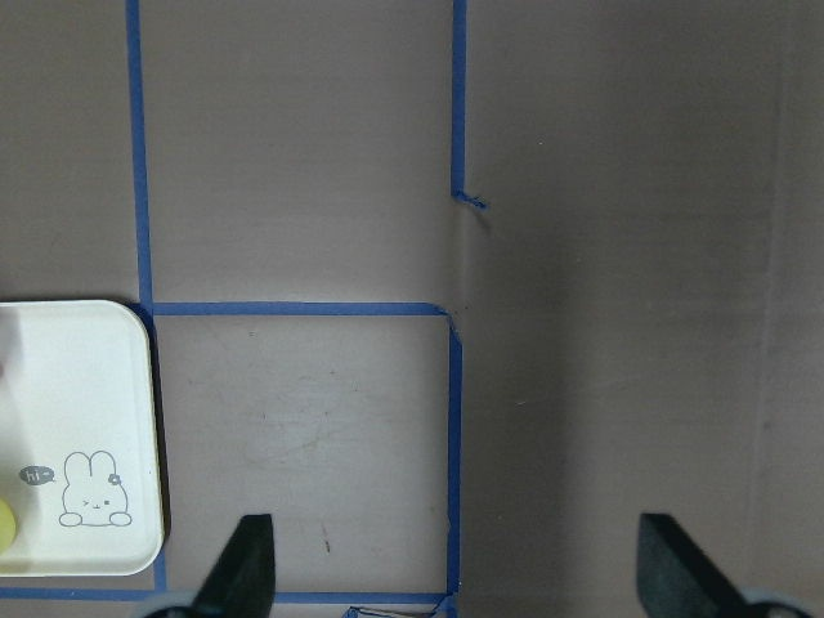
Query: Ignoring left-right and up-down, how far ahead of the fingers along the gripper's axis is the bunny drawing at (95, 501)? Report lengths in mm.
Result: 305 mm.
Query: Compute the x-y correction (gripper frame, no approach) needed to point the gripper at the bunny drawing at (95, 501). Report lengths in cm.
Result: 27 cm left, 13 cm down.
